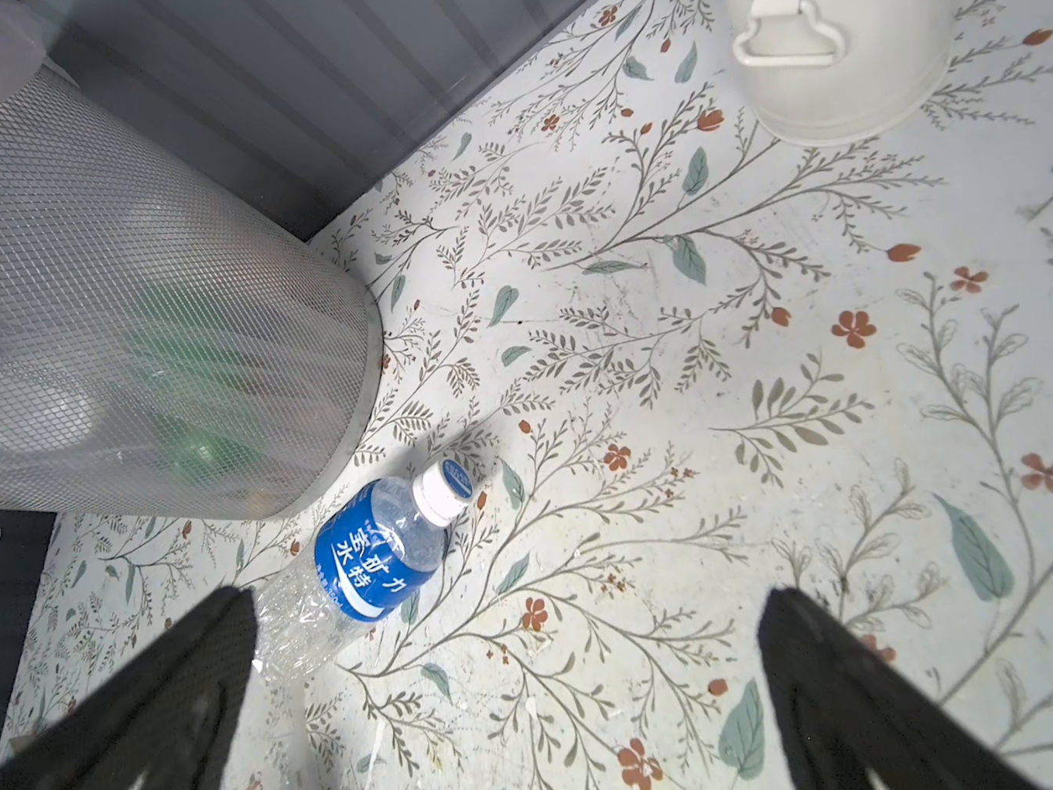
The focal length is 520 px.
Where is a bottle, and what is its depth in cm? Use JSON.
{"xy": [374, 554], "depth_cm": 28.4}
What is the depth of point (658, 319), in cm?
29.8
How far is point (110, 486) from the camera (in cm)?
30.4
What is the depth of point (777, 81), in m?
0.25
